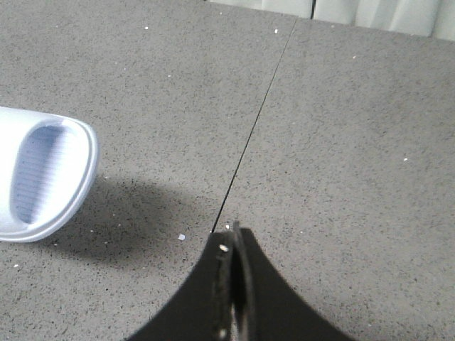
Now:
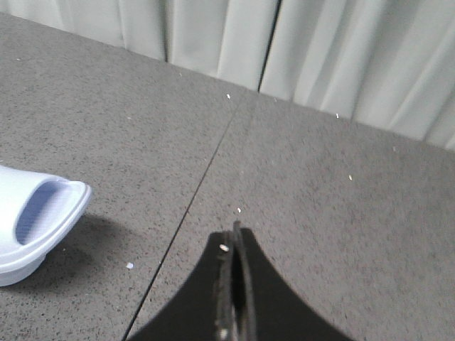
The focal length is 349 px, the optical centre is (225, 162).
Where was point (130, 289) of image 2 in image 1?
[183, 261]
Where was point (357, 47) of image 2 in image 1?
out of view
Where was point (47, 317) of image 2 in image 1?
[111, 291]
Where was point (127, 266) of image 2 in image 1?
[179, 237]
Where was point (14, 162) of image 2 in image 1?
hidden
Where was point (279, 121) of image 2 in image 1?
[337, 52]
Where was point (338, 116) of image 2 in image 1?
[413, 35]
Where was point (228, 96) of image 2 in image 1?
[276, 31]
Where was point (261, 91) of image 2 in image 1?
[316, 18]
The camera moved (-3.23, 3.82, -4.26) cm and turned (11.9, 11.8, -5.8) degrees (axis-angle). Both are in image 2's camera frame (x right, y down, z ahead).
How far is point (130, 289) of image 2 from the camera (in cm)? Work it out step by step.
Match in image 1: (183, 261)
Lens distortion: small
With the camera's turn undone = (183, 261) rotated by (-11.9, -11.8, 5.8) degrees = (84, 344)
Shift in y = 344 − 289 = 55 px
Pixels from centre = 344 − 162 = 182 px
Depth = (focal length × move down − pixels from centre × move ahead) / shift = (349 × 3.82 − 182 × (-4.26)) / 55 = (1333.18 − (-775.32)) / 55 = 2108.5 / 55 = 38.3 cm
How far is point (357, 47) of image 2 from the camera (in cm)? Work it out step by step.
Match in image 1: out of view, so can't triangulate
Estimated depth ≈ 59.4 cm
